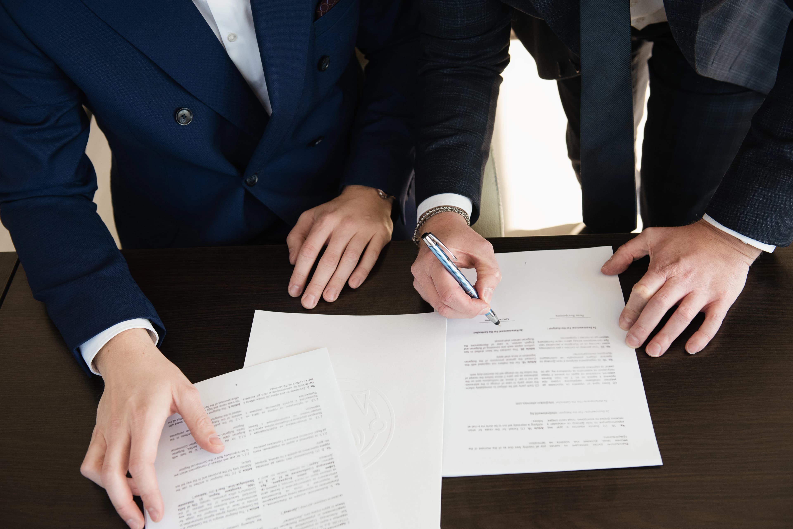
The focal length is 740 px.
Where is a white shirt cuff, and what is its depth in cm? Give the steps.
Position in the image: (111, 333)
Edge pixels: (80, 354), (150, 321)
Span in the image = √((150 − 80)² + (354 − 321)²) = 77 px
Physical span ≈ 8.0 cm
Distance from the camera = focal length × physical span ÷ span in the image = 740 × 8.0 ÷ 77 = 76.9 cm
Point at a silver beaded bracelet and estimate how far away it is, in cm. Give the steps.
Position in the image: (435, 212)
Edge pixels: (413, 231), (461, 208)
Span in the image = √((461 − 413)² + (231 − 208)²) = 53 px
Physical span ≈ 6.5 cm
Distance from the camera = focal length × physical span ÷ span in the image = 740 × 6.5 ÷ 53 = 90.8 cm
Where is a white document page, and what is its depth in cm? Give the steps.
Position in the image: (546, 373)
Edge pixels: (527, 472), (569, 250)
Span in the image = √((569 − 527)² + (472 − 250)²) = 226 px
Physical span ≈ 21.9 cm
Distance from the camera = focal length × physical span ÷ span in the image = 740 × 21.9 ÷ 226 = 71.7 cm
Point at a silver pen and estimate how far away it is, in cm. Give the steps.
Position in the image: (454, 269)
Edge pixels: (425, 233), (497, 324)
Span in the image = √((497 − 425)² + (324 − 233)²) = 116 px
Physical span ≈ 11.9 cm
Distance from the camera = focal length × physical span ÷ span in the image = 740 × 11.9 ÷ 116 = 75.9 cm
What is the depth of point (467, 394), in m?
0.71
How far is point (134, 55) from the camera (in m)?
0.82
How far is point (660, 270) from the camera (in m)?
0.76
